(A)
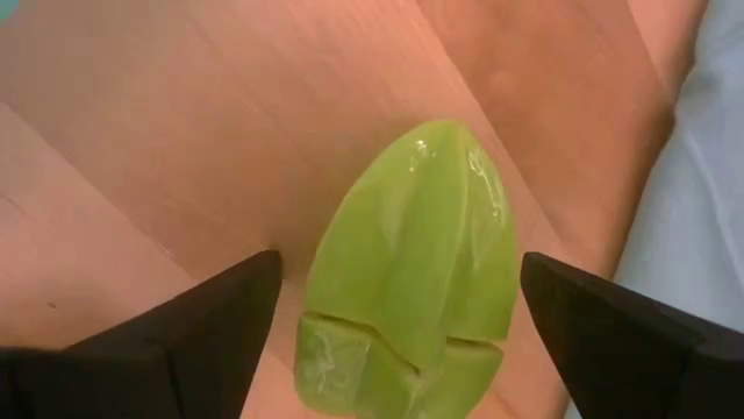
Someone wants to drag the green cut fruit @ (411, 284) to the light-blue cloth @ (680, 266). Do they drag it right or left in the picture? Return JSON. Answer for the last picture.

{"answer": "right"}

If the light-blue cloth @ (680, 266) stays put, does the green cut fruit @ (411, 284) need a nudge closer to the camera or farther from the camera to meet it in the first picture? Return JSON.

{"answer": "farther"}

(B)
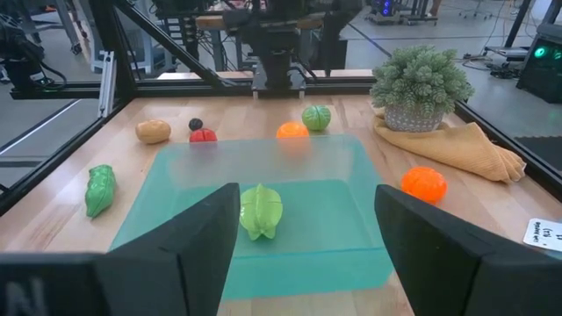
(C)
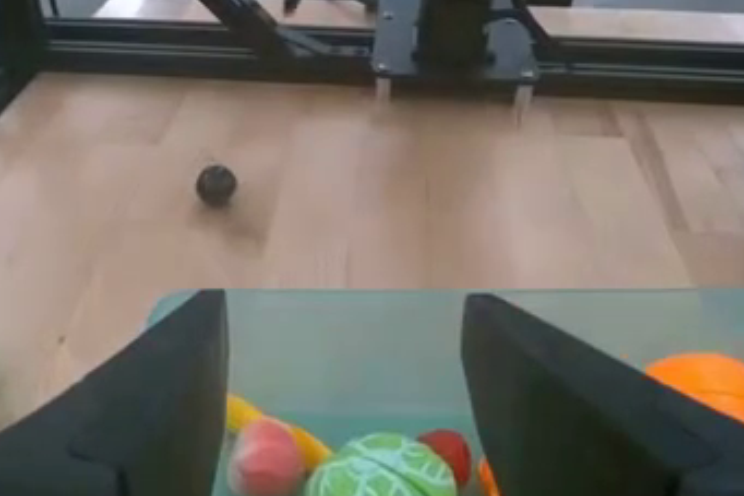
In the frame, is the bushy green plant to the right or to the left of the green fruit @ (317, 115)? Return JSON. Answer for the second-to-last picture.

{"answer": "right"}

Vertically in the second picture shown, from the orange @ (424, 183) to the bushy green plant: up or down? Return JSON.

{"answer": "up"}

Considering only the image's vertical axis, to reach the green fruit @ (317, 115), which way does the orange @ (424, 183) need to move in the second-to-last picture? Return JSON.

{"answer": "up"}

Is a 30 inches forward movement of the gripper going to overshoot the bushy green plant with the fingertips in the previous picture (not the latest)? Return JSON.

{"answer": true}

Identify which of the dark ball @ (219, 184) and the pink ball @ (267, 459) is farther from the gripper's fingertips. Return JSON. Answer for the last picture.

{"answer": "dark ball"}

